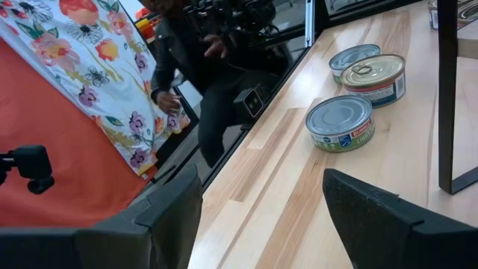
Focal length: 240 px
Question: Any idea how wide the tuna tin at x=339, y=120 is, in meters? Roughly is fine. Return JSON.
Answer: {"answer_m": 0.07}

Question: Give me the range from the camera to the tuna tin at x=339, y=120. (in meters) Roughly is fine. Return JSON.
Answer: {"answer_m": 0.30}

